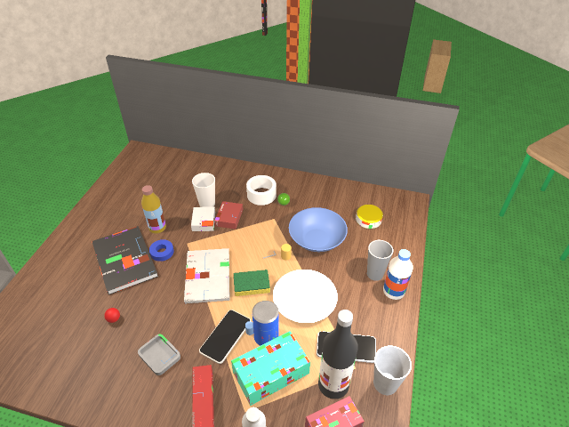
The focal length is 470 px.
The segment joining point column 348, row 342 and the can near column 265, row 322 has a length of 24 cm.
The estimated distance from the book near column 124, row 260 to the tray near column 159, row 354 is 34 cm.
Point column 285, row 194 and the box near column 228, row 214 sit about 20 cm from each other.
Between the box near column 228, row 214 and the tray near column 159, row 354, the greater distance from the camera belongs to the box.
From the lens, the book near column 124, row 260 is about 141 cm away.
